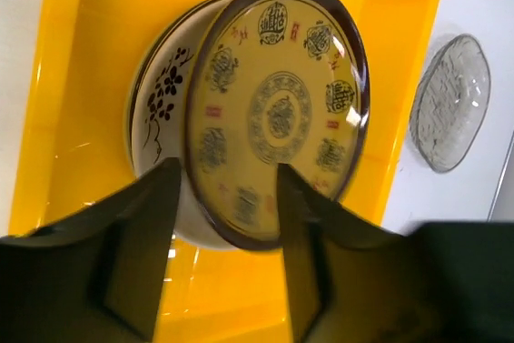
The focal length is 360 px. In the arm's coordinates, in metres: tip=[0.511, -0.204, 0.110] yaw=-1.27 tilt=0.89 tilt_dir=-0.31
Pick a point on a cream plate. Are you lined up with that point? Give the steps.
Cream plate: at (154, 111)
Going straight down, the gripper lands at: (197, 154)
Error right in the image ≈ -0.014 m
Error up in the image ≈ 0.020 m
Image right, in the arm's axes = (cos(yaw), sin(yaw)) = (cos(-1.27), sin(-1.27)) = (0.296, -0.955)
Image up, in the arm's axes = (-sin(yaw), cos(yaw)) = (0.955, 0.296)
Move = error right × image right + error up × image up = -0.014 × (0.296, -0.955) + 0.020 × (0.955, 0.296) = (0.015, 0.019) m
New position = tip + move = (0.511, -0.204) + (0.015, 0.019) = (0.526, -0.185) m
Distance to move = √(0.015² + 0.019²) = 0.024 m
Lined up (within 0.02 m)? 0.024 ≥ 0.02, so no
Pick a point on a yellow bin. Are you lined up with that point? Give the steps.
Yellow bin: at (87, 43)
Going straight down, the gripper lands at: (197, 154)
Error right in the image ≈ -0.033 m
Error up in the image ≈ 0.053 m
Image right, in the arm's axes = (cos(yaw), sin(yaw)) = (cos(-1.27), sin(-1.27)) = (0.296, -0.955)
Image up, in the arm's axes = (-sin(yaw), cos(yaw)) = (0.955, 0.296)
Move = error right × image right + error up × image up = -0.033 × (0.296, -0.955) + 0.053 × (0.955, 0.296) = (0.041, 0.047) m
New position = tip + move = (0.511, -0.204) + (0.041, 0.047) = (0.552, -0.157) m
Distance to move = √(0.041² + 0.047²) = 0.062 m
Lined up (within 0.02 m)? 0.062 ≥ 0.02, so no
